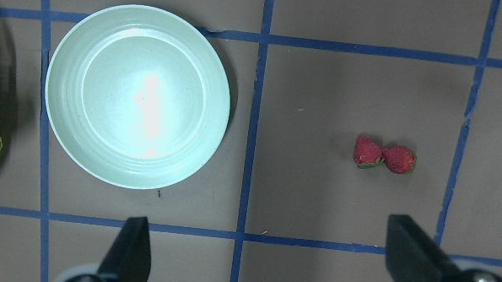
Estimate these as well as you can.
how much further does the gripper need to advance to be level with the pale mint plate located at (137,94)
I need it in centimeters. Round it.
29 cm
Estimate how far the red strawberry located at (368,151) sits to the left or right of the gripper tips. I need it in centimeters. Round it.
12 cm to the right
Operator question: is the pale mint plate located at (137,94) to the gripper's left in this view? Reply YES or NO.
YES
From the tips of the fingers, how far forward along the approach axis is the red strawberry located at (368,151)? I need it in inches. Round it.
11 in
